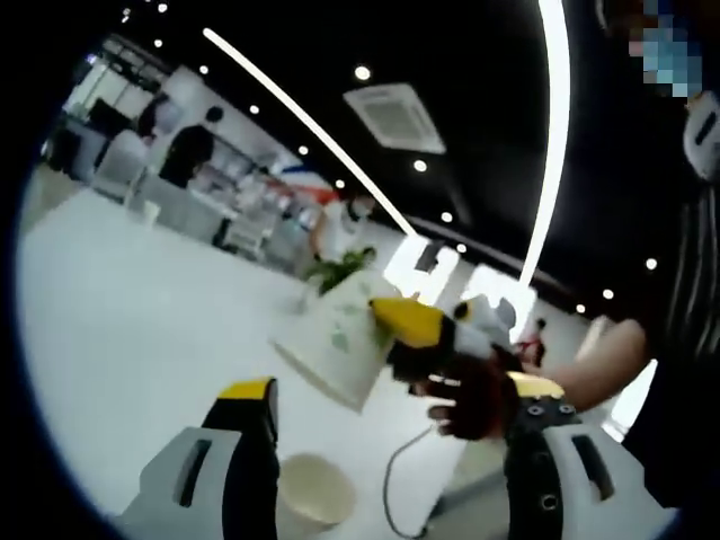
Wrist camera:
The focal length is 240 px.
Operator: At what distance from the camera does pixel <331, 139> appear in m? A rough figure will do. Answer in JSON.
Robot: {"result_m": 3.4}
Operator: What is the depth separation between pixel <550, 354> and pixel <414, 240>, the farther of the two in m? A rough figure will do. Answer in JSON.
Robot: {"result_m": 2.2}
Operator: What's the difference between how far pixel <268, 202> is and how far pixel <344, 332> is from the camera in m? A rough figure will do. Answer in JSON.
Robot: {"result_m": 4.3}
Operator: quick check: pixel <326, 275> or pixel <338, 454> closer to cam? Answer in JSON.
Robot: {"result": "pixel <338, 454>"}
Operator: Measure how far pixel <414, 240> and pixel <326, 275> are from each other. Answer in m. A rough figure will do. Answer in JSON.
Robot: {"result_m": 5.2}
